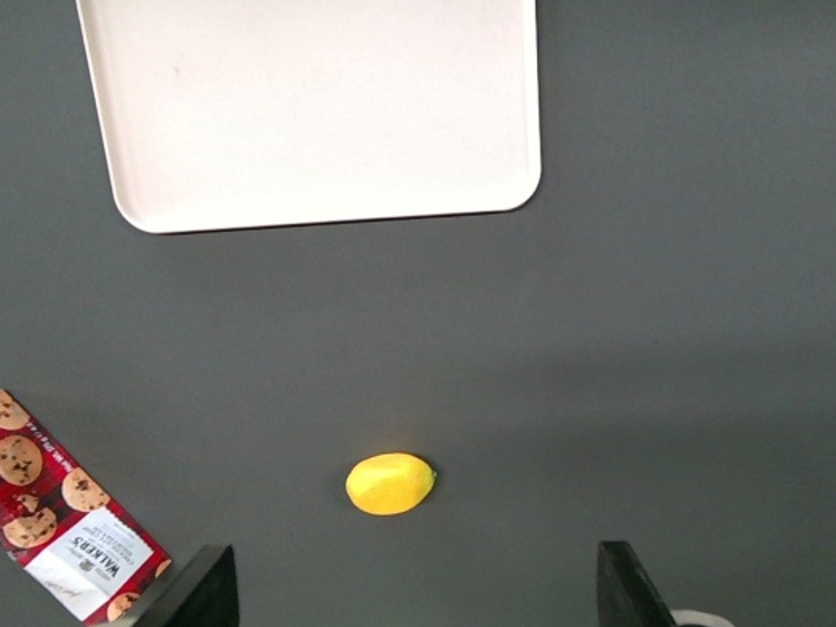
Is the lemon narrow enough for a 30 mm grip?
No
Which horizontal direction does the lemon take toward the red cookie box at (29,495) in this image, right or left?
Left
